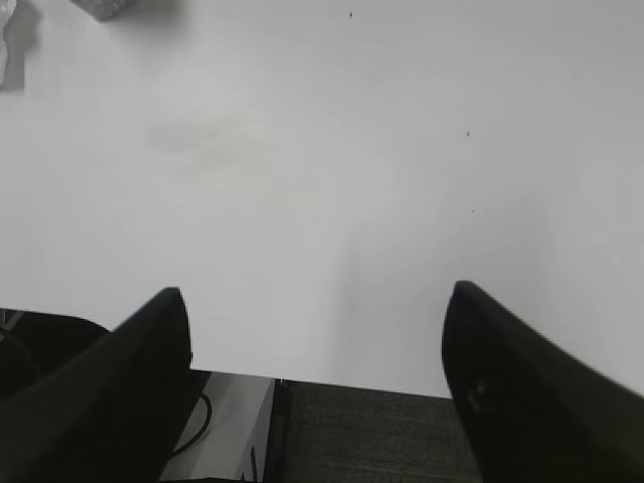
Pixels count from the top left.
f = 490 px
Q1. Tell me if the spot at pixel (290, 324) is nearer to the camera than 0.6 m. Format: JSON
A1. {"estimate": true}

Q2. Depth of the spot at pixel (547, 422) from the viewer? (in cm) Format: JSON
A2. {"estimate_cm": 7.2}

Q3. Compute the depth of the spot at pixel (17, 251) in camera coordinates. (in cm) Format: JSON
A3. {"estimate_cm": 30.0}

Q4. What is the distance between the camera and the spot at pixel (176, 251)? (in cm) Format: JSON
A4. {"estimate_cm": 29.7}

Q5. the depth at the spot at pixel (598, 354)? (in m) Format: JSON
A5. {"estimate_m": 0.295}

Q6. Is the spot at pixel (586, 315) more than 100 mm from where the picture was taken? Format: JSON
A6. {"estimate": true}

